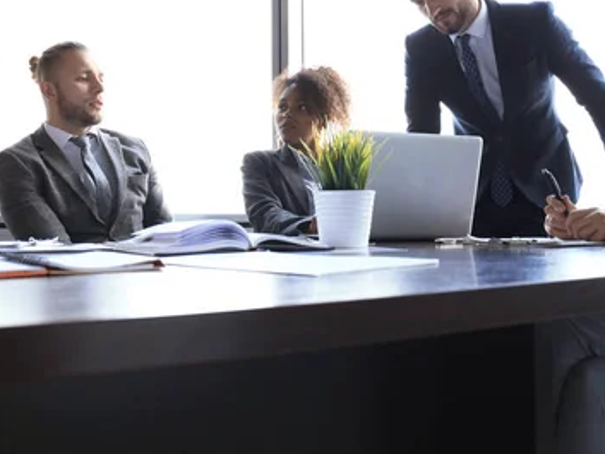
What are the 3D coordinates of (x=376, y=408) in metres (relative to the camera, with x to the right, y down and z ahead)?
(0.12, 0.28, 1.30)

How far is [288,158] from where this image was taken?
113 inches

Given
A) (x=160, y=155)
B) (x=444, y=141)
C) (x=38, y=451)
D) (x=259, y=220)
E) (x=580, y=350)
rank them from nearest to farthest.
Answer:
(x=38, y=451)
(x=580, y=350)
(x=444, y=141)
(x=259, y=220)
(x=160, y=155)

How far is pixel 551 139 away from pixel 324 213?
1286 millimetres

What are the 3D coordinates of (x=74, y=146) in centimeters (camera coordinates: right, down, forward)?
(-82, -29, 297)

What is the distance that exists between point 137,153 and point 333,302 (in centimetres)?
260

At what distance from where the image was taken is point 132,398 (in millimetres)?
1133

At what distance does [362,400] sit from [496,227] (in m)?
1.45

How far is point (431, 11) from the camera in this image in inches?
105

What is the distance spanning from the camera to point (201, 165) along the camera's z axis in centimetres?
379

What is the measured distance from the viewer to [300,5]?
149 inches

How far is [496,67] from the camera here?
8.76 feet

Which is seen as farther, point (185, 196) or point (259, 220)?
point (185, 196)

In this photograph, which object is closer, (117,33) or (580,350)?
(580,350)

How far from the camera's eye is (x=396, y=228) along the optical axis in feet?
6.62

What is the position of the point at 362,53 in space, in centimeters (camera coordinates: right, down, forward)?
(27, -78, 366)

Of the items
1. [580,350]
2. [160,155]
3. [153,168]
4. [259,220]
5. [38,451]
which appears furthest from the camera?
[160,155]

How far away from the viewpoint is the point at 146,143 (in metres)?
3.30

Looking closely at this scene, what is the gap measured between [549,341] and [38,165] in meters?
2.25

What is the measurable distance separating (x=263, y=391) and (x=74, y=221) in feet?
6.06

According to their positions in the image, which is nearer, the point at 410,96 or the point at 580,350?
the point at 580,350

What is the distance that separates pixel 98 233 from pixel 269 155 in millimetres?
659

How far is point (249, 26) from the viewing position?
3762mm
